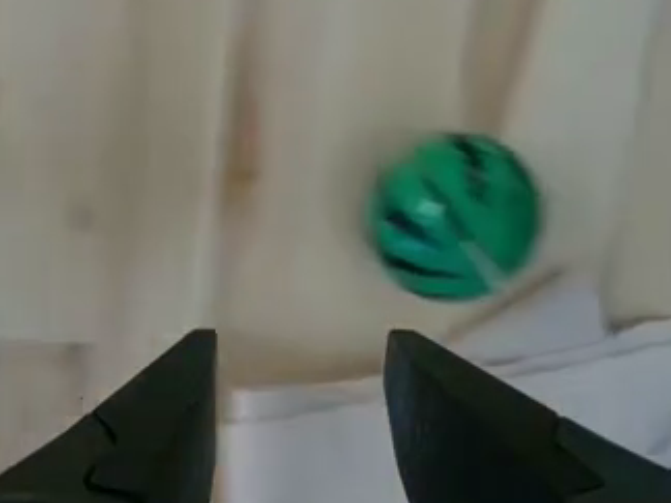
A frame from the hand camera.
How far ahead, along the approach direction, is the striped green watermelon ball from the gripper fingers, in centimeters?

around 11.4 cm

Q: lateral offset of the striped green watermelon ball from the end effector's fingertips. (in centimeters)

right: 5.6 cm

